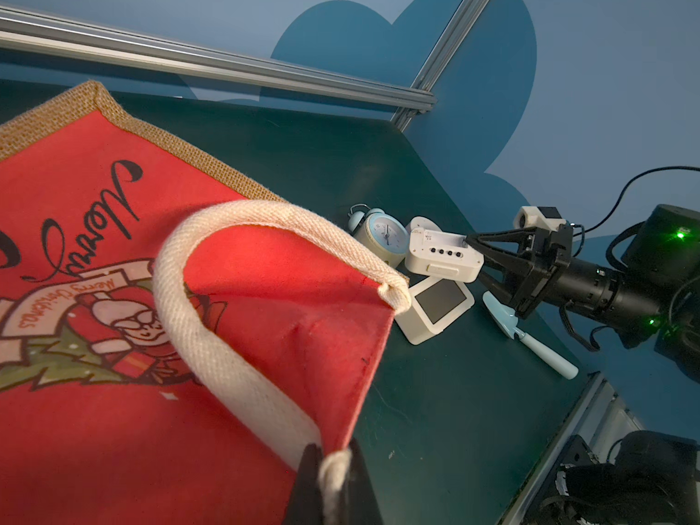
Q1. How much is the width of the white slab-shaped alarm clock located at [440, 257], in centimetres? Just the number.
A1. 5.4

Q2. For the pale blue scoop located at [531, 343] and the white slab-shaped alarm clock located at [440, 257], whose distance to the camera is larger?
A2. pale blue scoop

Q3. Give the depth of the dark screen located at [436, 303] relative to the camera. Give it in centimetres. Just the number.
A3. 45.7

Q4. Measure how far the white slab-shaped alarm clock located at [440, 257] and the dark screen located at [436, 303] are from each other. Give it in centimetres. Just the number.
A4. 9.9

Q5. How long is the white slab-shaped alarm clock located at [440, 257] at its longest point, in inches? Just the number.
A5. 3.5

